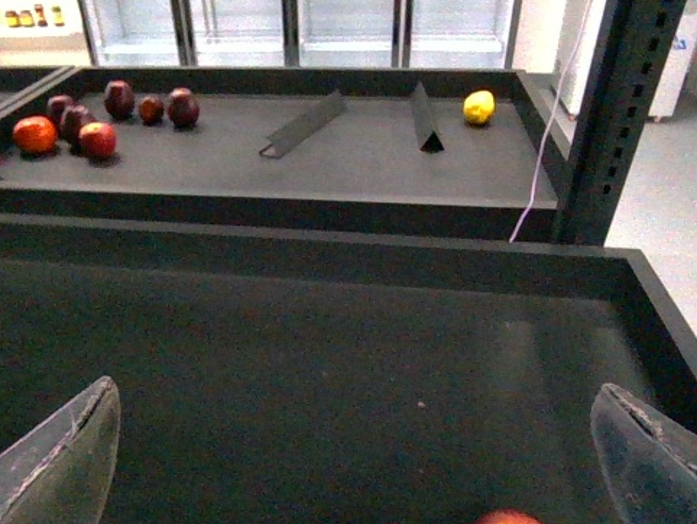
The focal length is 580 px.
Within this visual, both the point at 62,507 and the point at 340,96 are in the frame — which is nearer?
the point at 62,507

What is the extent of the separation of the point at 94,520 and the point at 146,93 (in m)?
1.621

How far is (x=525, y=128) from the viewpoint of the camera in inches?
52.64

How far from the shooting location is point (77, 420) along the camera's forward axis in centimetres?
8.0

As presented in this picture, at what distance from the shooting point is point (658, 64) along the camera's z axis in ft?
2.165

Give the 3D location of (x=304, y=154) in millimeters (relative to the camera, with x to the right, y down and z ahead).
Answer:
(-94, -226, 1212)

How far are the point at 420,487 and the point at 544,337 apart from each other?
11.24 inches

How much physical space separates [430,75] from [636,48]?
0.887 m

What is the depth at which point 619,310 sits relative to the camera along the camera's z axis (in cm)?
76.7

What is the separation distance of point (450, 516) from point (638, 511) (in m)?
0.473

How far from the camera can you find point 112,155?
1193 mm

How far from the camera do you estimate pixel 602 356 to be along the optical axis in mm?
710

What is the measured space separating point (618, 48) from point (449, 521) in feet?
1.795

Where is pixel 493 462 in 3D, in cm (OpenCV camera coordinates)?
(14.3, 19.8, 57.5)

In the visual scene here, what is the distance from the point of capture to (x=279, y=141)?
1.240 meters

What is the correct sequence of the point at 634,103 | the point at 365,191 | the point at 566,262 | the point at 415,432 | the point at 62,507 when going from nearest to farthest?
1. the point at 62,507
2. the point at 415,432
3. the point at 634,103
4. the point at 566,262
5. the point at 365,191

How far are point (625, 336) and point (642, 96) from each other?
0.288 meters

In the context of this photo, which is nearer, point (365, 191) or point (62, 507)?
point (62, 507)

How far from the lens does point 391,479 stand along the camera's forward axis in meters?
0.552

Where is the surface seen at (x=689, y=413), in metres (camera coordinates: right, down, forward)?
(0.339, 0.151, 0.592)

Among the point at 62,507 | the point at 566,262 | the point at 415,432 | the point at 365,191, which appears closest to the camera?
the point at 62,507

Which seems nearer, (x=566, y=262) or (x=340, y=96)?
(x=566, y=262)

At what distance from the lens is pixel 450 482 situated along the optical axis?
1.814 ft
